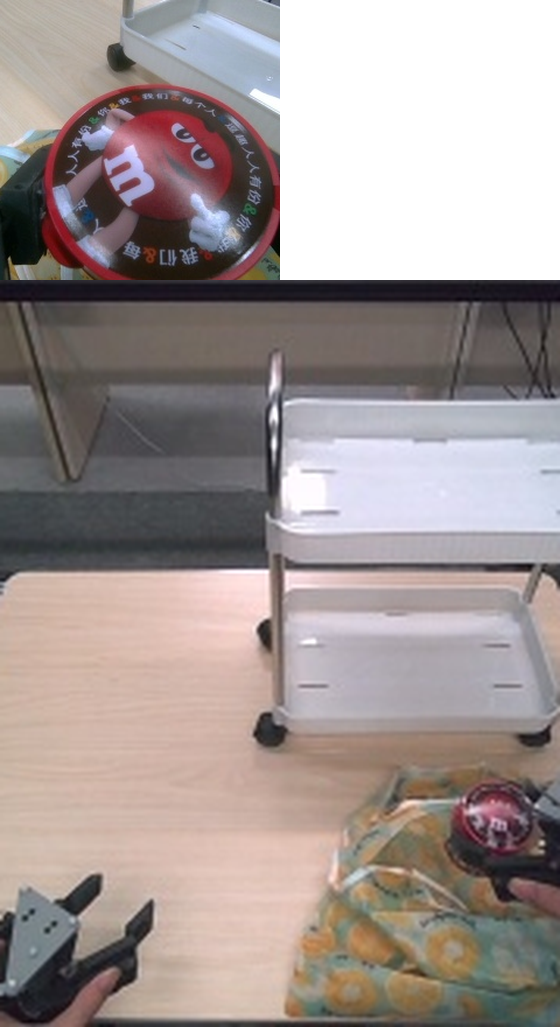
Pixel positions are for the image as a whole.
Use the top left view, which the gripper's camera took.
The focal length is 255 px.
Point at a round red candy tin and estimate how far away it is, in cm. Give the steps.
Pixel: (161, 181)
Edges: (44, 182), (279, 182)
Size in pixels = 279 - 44 = 235 px
True size ~ 6.7 cm
Depth = focal length * true size / size in pixels = 255 * 6.7 / 235 = 7.3 cm
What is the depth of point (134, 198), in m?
0.070
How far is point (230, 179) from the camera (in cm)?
7.4
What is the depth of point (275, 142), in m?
0.218
